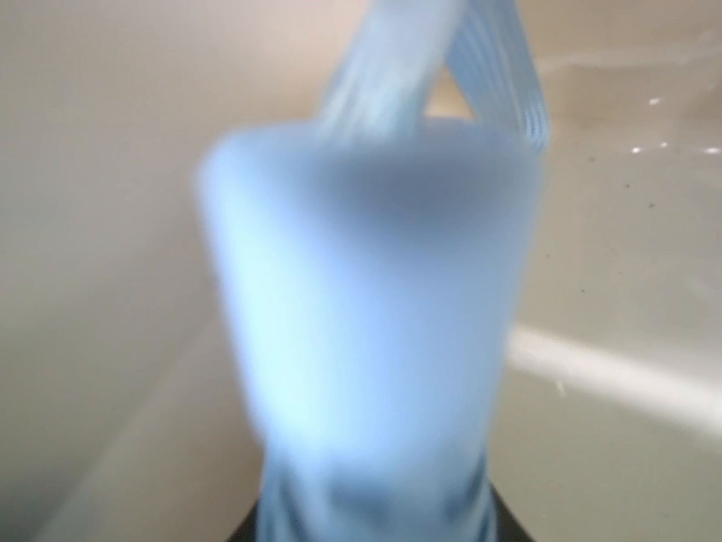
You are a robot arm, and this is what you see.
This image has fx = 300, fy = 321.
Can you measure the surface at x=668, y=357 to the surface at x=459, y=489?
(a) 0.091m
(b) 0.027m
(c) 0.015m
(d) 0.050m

a

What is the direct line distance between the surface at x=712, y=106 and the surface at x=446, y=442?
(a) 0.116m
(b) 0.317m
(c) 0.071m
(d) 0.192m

a

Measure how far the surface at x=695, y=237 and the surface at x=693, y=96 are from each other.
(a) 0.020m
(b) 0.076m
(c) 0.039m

c

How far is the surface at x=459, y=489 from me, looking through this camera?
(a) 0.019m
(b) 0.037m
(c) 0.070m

c

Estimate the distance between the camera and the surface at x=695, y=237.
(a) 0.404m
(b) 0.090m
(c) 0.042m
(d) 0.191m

b

